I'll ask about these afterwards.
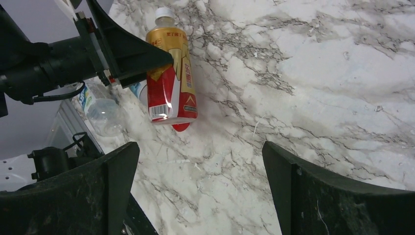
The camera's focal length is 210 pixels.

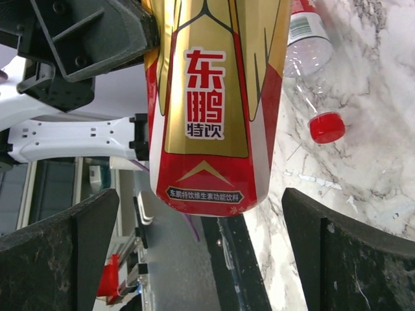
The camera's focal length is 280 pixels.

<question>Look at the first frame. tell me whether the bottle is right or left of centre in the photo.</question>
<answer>Left</answer>
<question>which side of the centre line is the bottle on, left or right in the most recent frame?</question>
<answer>Right</answer>
